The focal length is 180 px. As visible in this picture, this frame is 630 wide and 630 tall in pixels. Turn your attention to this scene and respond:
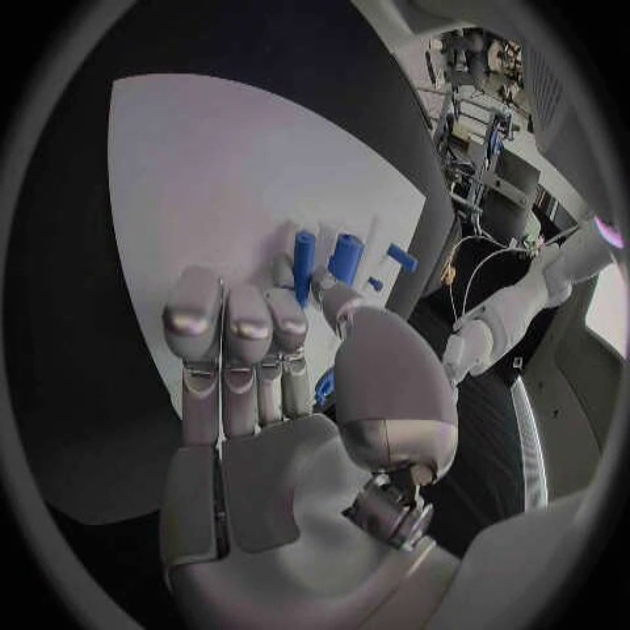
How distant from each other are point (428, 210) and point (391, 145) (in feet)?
0.69

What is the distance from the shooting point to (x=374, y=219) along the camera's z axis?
0.18 m

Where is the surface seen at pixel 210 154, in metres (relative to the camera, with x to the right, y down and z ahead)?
(-0.053, -0.068, 0.070)

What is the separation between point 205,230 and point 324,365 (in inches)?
10.18

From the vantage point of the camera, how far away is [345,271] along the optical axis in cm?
14.9

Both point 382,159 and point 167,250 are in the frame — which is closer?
point 167,250

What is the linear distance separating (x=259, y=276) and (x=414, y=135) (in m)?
0.23

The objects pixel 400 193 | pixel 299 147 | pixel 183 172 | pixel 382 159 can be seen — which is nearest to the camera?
pixel 183 172

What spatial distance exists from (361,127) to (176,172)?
5.60 inches

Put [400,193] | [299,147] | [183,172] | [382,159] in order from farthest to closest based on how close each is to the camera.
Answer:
1. [400,193]
2. [382,159]
3. [299,147]
4. [183,172]

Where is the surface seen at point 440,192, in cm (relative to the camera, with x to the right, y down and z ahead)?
(28.7, -21.4, 28.9)

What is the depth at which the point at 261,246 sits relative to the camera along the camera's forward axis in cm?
12.0

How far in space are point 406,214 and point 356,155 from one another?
14.8cm

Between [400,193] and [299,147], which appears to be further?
[400,193]

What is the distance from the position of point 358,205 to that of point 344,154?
0.156 ft

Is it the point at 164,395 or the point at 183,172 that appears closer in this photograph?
the point at 183,172

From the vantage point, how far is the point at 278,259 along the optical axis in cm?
13.1

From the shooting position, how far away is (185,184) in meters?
0.07

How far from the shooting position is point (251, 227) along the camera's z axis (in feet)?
0.35

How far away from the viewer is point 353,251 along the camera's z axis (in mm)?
139

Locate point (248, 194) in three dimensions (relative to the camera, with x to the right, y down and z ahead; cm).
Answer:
(-3.8, -5.9, 9.6)

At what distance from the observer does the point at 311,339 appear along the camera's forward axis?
22.8 centimetres

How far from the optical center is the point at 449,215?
0.42 m
